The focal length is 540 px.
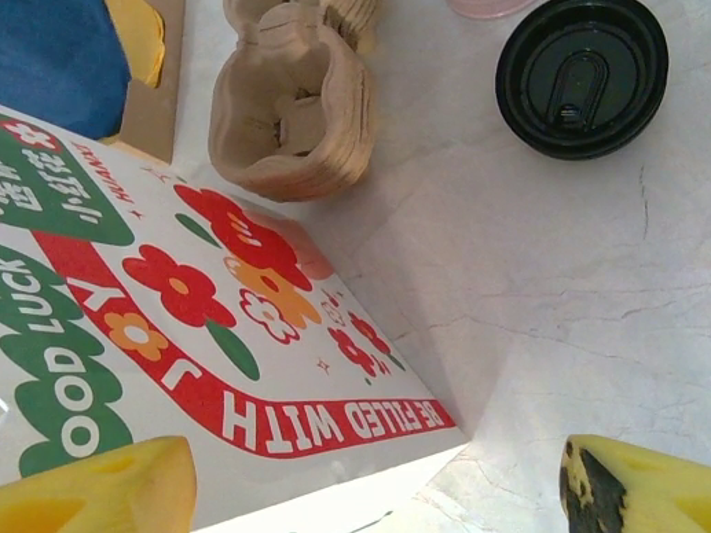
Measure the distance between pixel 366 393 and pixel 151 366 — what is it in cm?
12.6

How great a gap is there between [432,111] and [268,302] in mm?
209

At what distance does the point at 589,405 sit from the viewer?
29.8 centimetres

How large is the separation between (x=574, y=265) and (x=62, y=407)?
278mm

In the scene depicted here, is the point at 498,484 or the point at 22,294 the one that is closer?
the point at 22,294

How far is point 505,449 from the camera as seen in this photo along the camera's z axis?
315 mm

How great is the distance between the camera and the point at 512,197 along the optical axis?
0.344 m

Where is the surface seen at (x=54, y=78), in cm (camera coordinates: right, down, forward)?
(-24.5, -15.3, 44.1)

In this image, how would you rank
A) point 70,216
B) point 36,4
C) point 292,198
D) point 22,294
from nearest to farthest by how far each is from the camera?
point 22,294 → point 70,216 → point 292,198 → point 36,4

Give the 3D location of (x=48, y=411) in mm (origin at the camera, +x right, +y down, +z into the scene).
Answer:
(-66, 31, 117)

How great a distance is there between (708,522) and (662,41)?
0.276 m

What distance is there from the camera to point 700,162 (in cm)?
29.5

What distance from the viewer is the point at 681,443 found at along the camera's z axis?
0.274m

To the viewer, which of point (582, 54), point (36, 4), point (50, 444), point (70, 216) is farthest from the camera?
point (36, 4)

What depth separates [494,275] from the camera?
1.113 ft

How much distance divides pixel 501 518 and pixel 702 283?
0.563 feet

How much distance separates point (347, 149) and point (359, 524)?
210mm

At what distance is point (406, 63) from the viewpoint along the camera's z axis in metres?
0.403

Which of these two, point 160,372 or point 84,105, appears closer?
point 160,372

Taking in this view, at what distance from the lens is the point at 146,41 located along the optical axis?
51.4 cm

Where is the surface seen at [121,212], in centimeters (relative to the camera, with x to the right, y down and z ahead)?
(-9.3, -2.2, 21.6)

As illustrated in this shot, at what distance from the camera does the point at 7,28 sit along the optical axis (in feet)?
1.307

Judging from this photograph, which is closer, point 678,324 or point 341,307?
point 678,324
